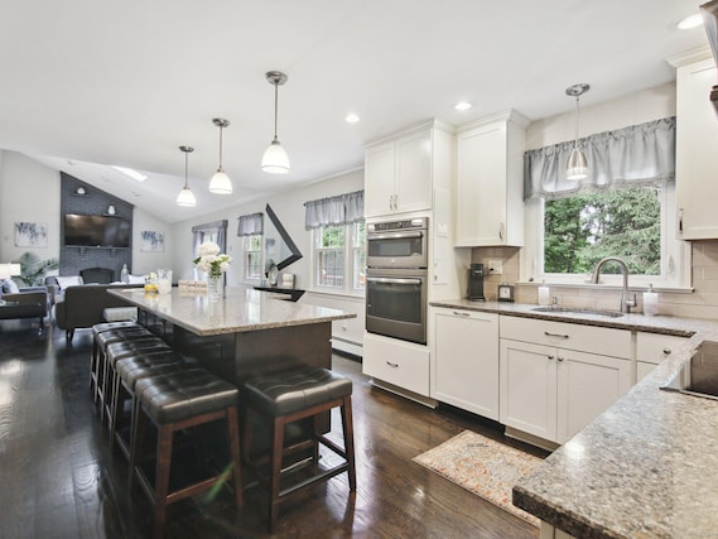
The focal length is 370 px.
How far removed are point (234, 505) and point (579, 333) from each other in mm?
2079

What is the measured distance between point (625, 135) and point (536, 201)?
2.32 feet

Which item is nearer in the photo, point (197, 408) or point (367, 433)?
point (197, 408)

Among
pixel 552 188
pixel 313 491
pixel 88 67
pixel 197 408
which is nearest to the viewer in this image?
pixel 197 408

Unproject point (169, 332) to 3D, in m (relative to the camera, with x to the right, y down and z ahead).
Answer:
(-1.40, 0.47, 2.77)

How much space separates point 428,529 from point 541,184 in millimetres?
2481

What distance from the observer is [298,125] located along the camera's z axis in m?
3.16

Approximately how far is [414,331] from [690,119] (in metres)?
2.19

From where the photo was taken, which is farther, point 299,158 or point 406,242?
point 299,158

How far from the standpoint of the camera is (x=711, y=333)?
1705 mm

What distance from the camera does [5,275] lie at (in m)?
6.23

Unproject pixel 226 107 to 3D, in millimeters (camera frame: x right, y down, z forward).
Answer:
(-1010, -1234, 2845)

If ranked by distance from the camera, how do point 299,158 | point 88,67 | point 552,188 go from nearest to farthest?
point 88,67
point 552,188
point 299,158

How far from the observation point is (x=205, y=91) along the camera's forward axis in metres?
2.58

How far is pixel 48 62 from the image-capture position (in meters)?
2.23

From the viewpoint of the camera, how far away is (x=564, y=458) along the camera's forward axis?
0.59m

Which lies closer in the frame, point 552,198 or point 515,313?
point 515,313

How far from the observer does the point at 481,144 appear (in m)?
2.98

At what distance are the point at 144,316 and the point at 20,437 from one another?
115 centimetres

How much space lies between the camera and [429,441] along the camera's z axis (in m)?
2.48

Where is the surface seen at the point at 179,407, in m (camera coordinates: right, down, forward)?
(-0.74, 0.57, 1.53)

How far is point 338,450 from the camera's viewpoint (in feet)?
6.51

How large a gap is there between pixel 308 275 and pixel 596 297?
3.67 metres
